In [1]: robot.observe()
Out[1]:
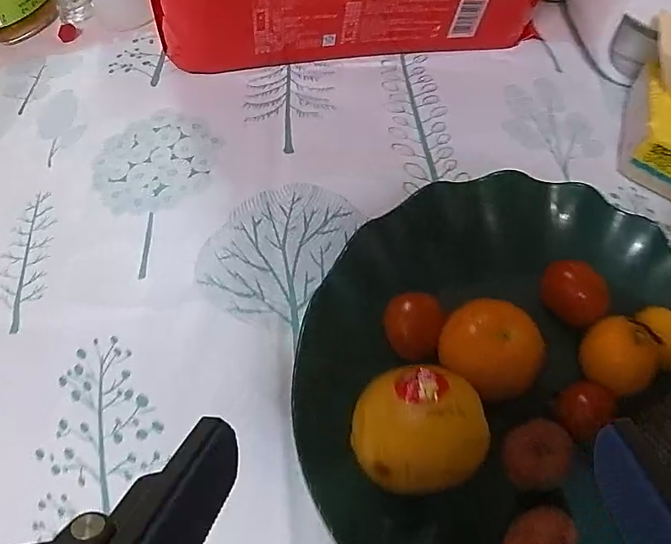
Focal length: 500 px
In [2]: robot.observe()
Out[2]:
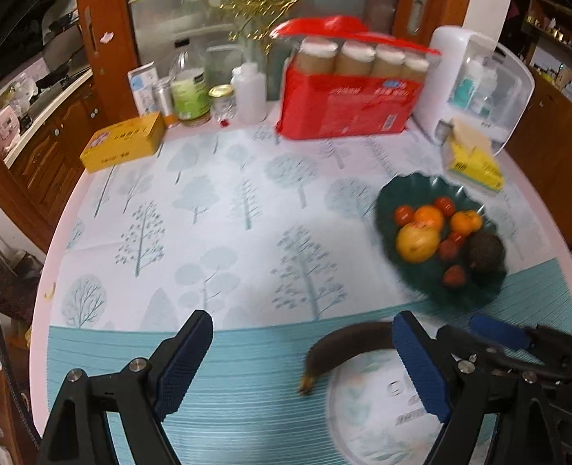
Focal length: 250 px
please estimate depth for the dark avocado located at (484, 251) approximately 10.4 inches
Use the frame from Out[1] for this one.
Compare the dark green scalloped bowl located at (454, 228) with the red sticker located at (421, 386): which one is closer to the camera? the red sticker
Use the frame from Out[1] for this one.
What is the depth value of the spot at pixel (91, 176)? approximately 11.4 inches
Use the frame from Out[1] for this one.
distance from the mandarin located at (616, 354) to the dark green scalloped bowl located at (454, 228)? approximately 4.1 inches
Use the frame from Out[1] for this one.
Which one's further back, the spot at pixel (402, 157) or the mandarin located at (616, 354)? the spot at pixel (402, 157)
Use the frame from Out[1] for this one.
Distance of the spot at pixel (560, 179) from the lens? approximately 11.7 inches
